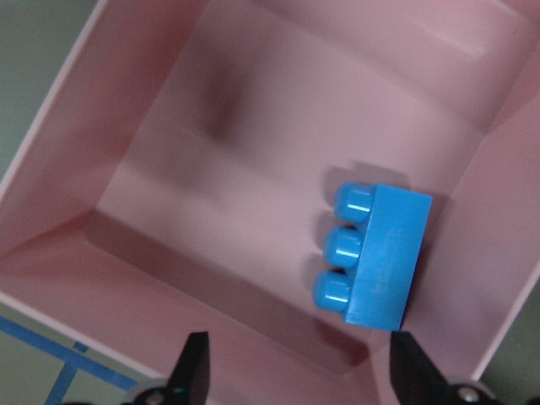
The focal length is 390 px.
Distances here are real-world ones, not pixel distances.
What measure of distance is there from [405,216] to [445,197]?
5.4 cm

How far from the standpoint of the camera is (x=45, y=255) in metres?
0.229

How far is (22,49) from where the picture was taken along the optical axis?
0.269 metres

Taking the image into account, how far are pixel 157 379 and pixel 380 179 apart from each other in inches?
8.49

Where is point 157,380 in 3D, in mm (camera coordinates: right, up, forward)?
(-35, -54, 119)

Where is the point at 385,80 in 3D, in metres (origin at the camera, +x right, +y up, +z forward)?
(0.081, 0.089, 0.281)

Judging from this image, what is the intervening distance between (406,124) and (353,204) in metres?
0.077

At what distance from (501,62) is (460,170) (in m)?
0.084

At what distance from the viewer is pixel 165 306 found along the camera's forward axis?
0.254m

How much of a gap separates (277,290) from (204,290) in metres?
0.052

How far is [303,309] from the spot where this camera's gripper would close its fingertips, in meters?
0.130

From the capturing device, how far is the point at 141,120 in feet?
0.885

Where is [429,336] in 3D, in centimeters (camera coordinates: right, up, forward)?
(9.5, -8.0, 23.7)

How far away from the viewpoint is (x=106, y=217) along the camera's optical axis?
0.905 ft

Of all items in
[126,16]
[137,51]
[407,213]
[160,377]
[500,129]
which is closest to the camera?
[160,377]

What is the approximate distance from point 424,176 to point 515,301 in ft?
0.386

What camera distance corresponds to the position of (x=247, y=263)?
283 mm

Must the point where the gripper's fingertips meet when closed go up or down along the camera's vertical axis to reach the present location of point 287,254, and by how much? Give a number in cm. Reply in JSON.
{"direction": "up", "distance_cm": 2.1}

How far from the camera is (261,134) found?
10.97 inches

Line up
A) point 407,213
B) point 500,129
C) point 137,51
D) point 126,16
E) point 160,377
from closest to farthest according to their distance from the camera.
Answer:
point 160,377, point 126,16, point 137,51, point 407,213, point 500,129

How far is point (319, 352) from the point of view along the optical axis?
29.0 cm

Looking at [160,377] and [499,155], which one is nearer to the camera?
[160,377]

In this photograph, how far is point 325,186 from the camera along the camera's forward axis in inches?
11.17

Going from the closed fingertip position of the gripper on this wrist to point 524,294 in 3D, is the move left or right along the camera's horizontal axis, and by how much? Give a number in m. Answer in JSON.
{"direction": "right", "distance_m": 0.111}

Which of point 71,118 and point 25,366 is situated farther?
point 25,366

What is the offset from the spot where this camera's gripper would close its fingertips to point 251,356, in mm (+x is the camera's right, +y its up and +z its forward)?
(-26, -41, 92)
